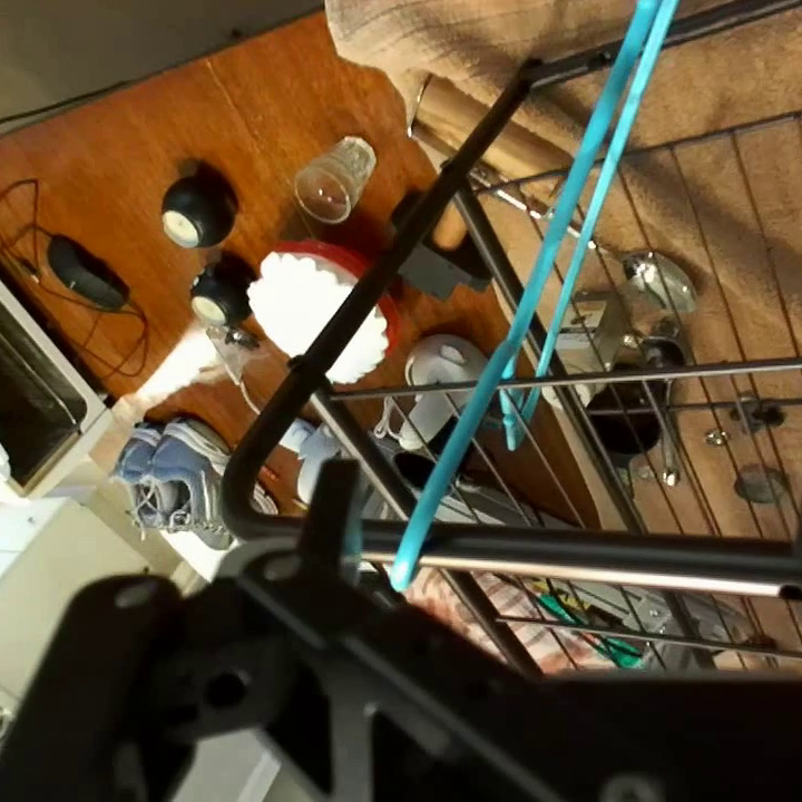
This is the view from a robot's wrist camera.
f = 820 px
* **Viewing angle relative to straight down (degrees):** 52
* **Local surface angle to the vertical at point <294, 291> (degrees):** 87
